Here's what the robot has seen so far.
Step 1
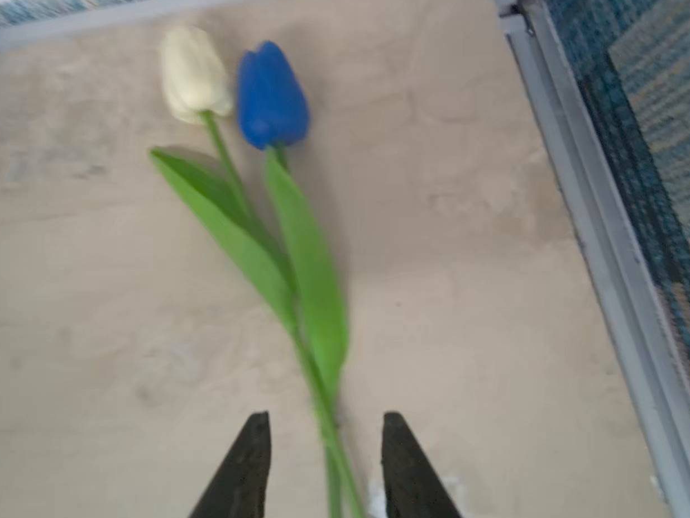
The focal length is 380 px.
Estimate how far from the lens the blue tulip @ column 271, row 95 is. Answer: Approximately 159 mm.
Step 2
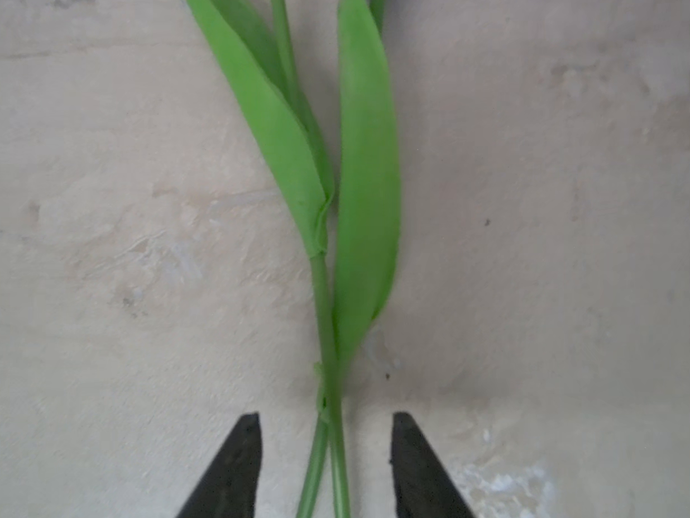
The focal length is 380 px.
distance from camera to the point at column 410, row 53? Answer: Approximately 126 mm.
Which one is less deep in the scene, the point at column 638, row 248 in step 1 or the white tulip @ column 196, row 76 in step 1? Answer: The white tulip @ column 196, row 76 in step 1.
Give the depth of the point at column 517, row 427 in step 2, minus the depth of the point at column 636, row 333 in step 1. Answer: -113 mm.
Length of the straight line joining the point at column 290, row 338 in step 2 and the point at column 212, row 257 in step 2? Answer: Approximately 37 mm.
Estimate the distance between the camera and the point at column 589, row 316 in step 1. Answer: Approximately 189 mm.
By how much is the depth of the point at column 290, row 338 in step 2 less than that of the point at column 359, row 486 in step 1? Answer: 46 mm.
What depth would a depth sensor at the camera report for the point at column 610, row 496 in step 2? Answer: Approximately 124 mm.
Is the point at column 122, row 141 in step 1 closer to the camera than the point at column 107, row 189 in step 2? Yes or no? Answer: No.
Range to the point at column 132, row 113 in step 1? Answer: Approximately 192 mm.
